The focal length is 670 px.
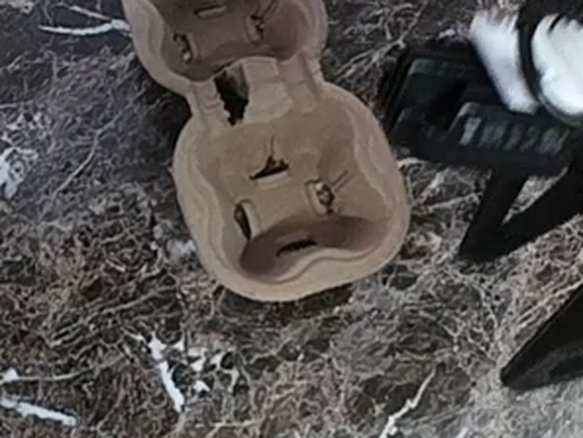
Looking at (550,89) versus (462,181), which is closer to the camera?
(550,89)

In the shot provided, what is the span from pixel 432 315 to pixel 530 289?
61mm

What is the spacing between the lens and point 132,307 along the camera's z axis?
1.114ft

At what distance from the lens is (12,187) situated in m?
0.350

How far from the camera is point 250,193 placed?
36.3cm

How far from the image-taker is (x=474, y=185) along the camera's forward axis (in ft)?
1.243

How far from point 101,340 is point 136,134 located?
11.5cm

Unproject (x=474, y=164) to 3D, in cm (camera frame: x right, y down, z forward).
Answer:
(4.8, -1.4, 17.4)

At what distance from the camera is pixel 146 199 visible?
35.6 centimetres

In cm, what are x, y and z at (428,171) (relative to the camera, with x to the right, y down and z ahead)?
(7.8, -2.6, 37.9)

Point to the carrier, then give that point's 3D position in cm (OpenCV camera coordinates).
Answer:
[258, 116], at (-1.7, -5.2, 33.8)

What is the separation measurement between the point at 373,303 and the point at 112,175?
0.513ft

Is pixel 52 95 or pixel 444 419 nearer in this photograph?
pixel 444 419

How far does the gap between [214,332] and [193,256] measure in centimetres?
4.2

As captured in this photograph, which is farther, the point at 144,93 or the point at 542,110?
the point at 144,93

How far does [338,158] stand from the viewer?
0.351 meters

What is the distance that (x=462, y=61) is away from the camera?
0.169 meters

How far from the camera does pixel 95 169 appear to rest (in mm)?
358
